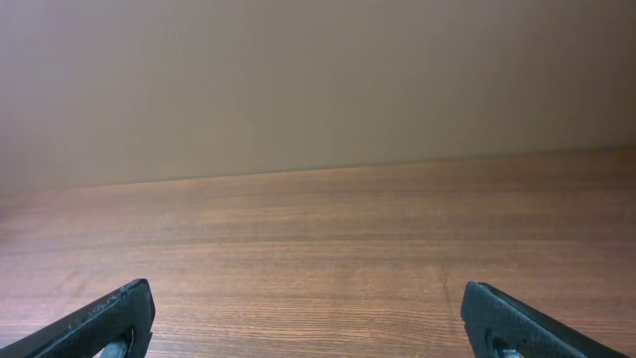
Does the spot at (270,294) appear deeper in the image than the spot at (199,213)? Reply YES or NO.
NO.

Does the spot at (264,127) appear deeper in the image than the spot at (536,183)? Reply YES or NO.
YES.

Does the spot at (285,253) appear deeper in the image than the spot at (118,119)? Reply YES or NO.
NO.

